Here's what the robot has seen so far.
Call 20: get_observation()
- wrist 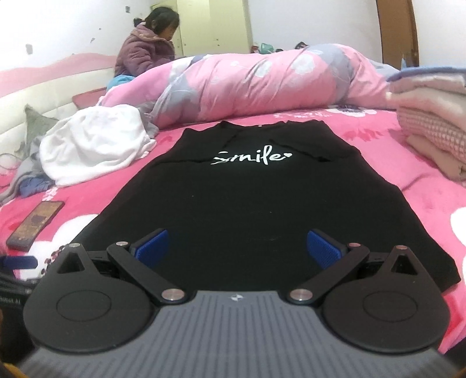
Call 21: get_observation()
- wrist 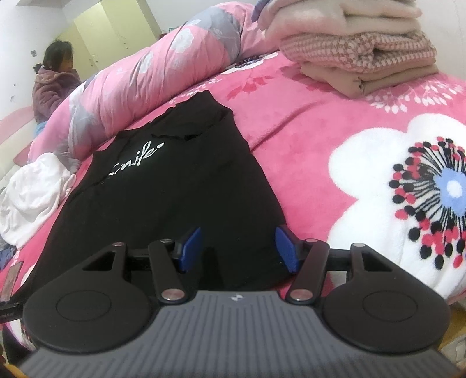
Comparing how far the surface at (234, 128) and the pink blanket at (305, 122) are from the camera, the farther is the surface at (234, 128).
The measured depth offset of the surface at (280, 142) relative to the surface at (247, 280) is 0.14m.
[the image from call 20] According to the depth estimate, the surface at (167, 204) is 0.31m from the camera.
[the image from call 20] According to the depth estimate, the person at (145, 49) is 0.87m from the camera.
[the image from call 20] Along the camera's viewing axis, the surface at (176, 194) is 0.33m out.
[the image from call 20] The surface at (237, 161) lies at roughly 0.42m from the camera.
